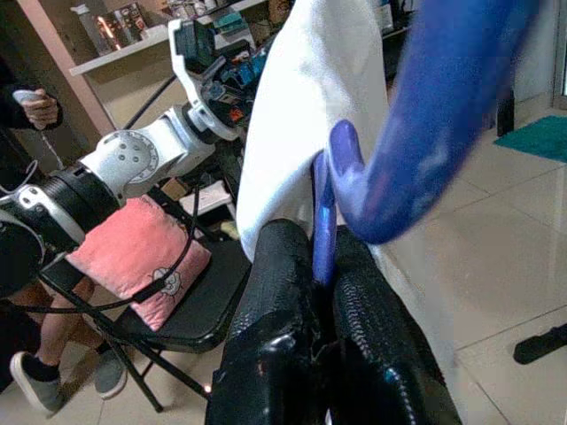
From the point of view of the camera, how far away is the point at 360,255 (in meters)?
0.07

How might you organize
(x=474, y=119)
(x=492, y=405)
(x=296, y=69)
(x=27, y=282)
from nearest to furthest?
(x=474, y=119) → (x=296, y=69) → (x=27, y=282) → (x=492, y=405)

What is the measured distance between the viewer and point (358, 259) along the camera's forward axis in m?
0.07

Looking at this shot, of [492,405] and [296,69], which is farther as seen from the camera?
[492,405]

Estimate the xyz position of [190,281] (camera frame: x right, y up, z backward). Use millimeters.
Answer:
(-255, -199, -968)

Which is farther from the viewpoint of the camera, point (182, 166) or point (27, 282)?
point (182, 166)

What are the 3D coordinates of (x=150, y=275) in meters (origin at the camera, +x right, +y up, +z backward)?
(-0.338, -0.170, -0.894)

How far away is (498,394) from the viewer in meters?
0.82

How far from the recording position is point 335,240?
7.3 centimetres

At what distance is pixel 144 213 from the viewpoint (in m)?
0.93

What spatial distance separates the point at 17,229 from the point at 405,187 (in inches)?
12.20

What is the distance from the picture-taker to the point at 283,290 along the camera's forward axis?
0.06 meters

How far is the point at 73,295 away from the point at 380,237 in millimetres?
972

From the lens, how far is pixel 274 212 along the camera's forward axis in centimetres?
9.7

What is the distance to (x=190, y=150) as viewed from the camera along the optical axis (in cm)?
34.9

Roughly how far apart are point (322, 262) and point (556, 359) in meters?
1.05

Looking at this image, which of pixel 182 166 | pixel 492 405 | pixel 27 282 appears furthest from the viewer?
pixel 492 405

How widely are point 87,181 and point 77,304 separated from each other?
26.85 inches

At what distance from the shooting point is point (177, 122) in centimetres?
34.2

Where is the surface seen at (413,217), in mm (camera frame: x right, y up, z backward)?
(23, -2, -64)

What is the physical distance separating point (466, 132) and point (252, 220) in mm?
59

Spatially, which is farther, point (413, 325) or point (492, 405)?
point (492, 405)

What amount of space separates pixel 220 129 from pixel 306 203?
25.6 centimetres
